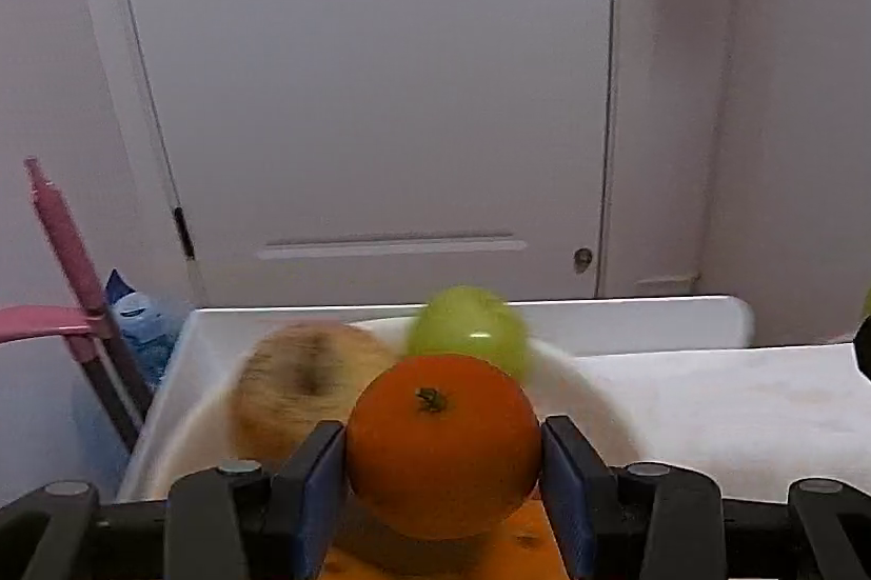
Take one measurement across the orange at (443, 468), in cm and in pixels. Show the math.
Real span ≈ 3.4 cm
Edges: (443, 355), (443, 539)
Span in the image = 539 - 355 = 184 px
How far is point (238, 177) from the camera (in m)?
1.32
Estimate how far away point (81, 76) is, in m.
1.11
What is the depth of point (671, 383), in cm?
36.0
